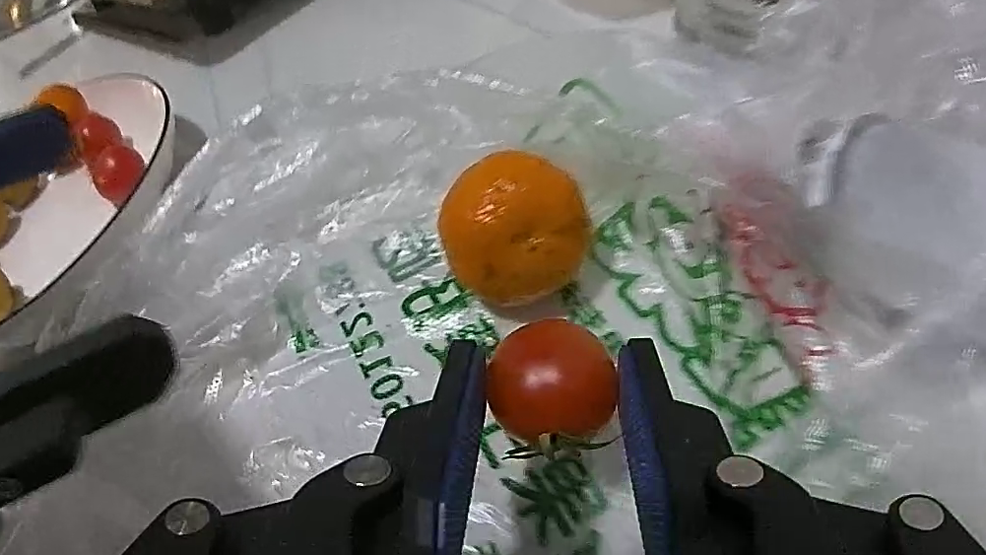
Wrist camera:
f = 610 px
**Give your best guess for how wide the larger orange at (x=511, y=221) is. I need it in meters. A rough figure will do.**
Around 0.04 m

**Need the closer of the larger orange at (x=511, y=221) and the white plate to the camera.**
The larger orange

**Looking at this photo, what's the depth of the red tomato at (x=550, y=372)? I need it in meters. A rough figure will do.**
Around 0.11 m

